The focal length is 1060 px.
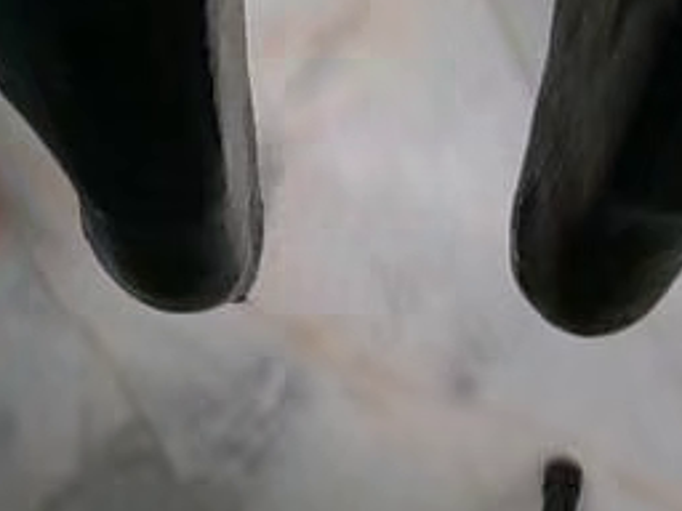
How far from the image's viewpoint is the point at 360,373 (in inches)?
24.51

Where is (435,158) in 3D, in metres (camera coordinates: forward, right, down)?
(0.604, 0.053, -0.054)

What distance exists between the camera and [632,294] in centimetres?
9.1

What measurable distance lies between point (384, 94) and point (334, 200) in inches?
2.58

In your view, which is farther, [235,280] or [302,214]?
[302,214]

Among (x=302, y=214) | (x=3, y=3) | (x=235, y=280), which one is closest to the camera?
(x=3, y=3)

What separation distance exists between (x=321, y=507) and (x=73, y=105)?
58.6 cm

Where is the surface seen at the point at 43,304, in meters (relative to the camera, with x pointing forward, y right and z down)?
(0.634, -0.176, 0.030)

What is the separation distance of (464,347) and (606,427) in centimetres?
9.5

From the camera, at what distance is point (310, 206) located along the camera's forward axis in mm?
615

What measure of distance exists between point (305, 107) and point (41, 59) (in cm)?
54.7

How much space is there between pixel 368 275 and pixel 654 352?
0.169 meters

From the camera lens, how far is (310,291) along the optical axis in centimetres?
62.1

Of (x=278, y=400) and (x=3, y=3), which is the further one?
(x=278, y=400)

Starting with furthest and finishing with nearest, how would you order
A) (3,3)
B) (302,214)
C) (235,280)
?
(302,214), (235,280), (3,3)

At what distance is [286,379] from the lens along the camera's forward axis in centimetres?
62.7

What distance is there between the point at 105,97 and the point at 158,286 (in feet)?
0.099

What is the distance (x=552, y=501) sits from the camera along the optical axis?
593 mm

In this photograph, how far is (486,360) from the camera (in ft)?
2.012

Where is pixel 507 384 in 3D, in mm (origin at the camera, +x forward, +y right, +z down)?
(613, 97, 75)

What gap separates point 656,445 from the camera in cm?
60.5

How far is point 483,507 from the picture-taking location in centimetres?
62.1
